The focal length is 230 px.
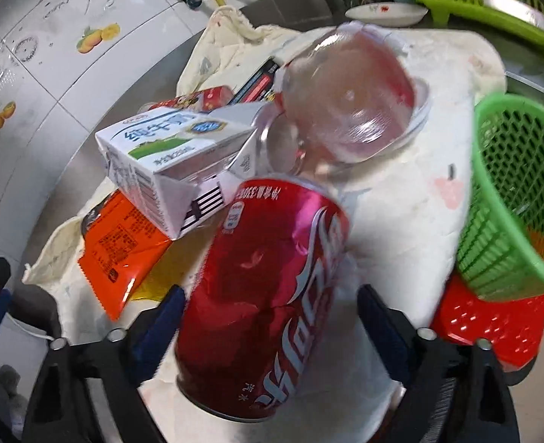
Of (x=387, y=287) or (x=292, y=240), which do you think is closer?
(x=292, y=240)

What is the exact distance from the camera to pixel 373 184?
14.9cm

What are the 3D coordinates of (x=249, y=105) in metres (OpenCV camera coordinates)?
(-0.015, -0.080, 0.147)

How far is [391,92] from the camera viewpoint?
9.0cm

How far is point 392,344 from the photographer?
7.0 centimetres

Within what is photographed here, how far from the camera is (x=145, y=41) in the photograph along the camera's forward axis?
33.5cm

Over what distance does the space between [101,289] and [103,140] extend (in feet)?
0.317

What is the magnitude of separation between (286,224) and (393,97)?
0.082 m

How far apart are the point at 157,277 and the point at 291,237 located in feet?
0.418

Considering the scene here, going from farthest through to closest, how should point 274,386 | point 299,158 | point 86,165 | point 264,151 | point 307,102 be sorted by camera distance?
point 86,165
point 299,158
point 264,151
point 307,102
point 274,386

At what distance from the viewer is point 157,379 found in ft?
0.472

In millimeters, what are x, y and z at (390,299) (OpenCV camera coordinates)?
(66, 43, 112)

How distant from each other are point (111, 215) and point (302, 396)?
0.555 ft

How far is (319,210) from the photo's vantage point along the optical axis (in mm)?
96

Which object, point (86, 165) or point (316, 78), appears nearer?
point (316, 78)

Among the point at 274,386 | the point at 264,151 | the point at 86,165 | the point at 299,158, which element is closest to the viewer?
the point at 274,386

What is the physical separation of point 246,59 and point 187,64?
0.127 meters

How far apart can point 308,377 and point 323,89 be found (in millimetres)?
148

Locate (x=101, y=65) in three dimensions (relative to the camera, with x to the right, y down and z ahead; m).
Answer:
(-0.341, -0.315, 0.293)

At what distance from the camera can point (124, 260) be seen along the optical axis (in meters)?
0.119

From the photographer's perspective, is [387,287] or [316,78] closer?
[316,78]

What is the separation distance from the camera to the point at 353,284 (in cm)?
12.5

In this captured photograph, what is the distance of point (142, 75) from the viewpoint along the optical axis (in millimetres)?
362
